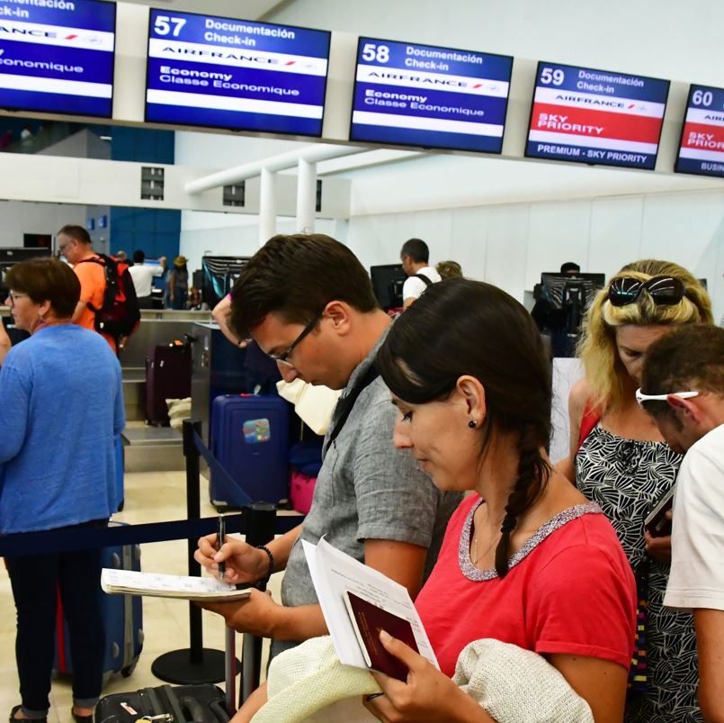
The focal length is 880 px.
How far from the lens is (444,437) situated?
4.23 feet

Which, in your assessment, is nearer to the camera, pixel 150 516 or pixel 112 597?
pixel 112 597

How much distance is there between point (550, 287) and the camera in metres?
7.93

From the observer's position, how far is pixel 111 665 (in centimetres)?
379

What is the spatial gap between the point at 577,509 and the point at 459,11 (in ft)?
39.4

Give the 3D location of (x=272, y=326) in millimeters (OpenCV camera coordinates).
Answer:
(-175, -68, 1707)

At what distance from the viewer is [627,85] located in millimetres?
7012

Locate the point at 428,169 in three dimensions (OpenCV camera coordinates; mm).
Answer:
(1053, -3031, 13852)

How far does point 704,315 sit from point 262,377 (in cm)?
507

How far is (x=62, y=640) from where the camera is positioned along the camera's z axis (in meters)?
3.76

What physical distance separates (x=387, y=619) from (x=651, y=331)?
1.26 m

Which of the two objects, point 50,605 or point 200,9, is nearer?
point 50,605

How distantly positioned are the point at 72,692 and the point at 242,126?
3.83 metres

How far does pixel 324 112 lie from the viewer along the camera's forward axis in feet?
20.6

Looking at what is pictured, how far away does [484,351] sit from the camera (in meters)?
1.25

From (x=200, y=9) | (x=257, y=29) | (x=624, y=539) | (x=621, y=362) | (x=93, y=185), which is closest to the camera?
(x=624, y=539)

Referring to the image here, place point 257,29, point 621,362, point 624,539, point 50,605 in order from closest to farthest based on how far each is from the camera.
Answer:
point 624,539, point 621,362, point 50,605, point 257,29

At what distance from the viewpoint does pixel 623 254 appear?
9633mm

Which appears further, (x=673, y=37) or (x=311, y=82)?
(x=673, y=37)

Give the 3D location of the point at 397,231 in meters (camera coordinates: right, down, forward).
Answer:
(0.59, -2.18, 14.77)

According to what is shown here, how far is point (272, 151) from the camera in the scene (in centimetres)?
1853

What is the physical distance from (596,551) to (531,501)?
14cm

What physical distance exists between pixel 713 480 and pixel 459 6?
11865 millimetres
